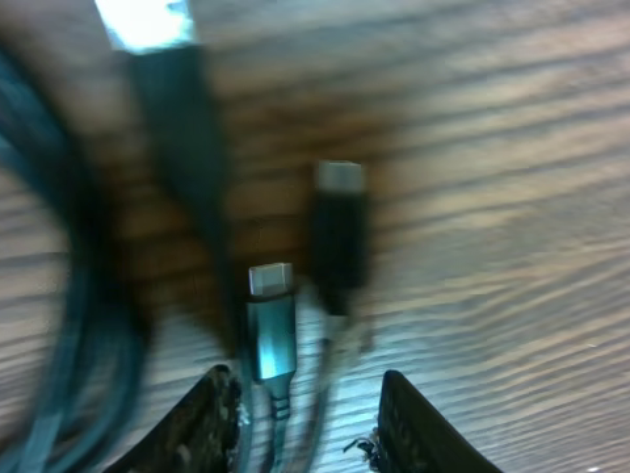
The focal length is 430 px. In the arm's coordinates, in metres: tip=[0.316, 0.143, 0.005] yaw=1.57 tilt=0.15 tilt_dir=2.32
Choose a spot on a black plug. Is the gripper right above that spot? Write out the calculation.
Black plug: pixel (340, 230)
Where the gripper would land: (308, 357)
Gap right in the picture ≈ 0.007 m
Gap up in the picture ≈ 0.033 m
Picture right, in the arm's axes = (cos(yaw), sin(yaw)) = (cos(1.57), sin(1.57)) = (0.001, 1.000)
Picture up, in the arm's axes = (-sin(yaw), cos(yaw)) = (-1.000, 0.001)
Move = gap right × picture right + gap up × picture up = 0.007 × (0.001, 1.000) + 0.033 × (-1.000, 0.001) = (-0.033, 0.007) m
New position = tip + move = (0.316, 0.143) + (-0.033, 0.007) = (0.283, 0.150) m
Distance to move = √((-0.033)² + 0.007²) = 0.034 m
Lined up (within 0.02 m)? 0.034 ≥ 0.02, so no
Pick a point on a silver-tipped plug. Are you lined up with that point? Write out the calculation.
Silver-tipped plug: pixel (271, 322)
Where the gripper would land: (308, 357)
Gap right in the picture ≈ -0.009 m
Gap up in the picture ≈ 0.013 m
Picture right, in the arm's axes = (cos(yaw), sin(yaw)) = (cos(1.57), sin(1.57)) = (0.001, 1.000)
Picture up, in the arm's axes = (-sin(yaw), cos(yaw)) = (-1.000, 0.001)
Move = gap right × picture right + gap up × picture up = -0.009 × (0.001, 1.000) + 0.013 × (-1.000, 0.001) = (-0.013, -0.009) m
New position = tip + move = (0.316, 0.143) + (-0.013, -0.009) = (0.303, 0.134) m
Distance to move = √((-0.013)² + (-0.009)²) = 0.016 m
Lined up (within 0.02 m)? 0.016 < 0.02, so yes
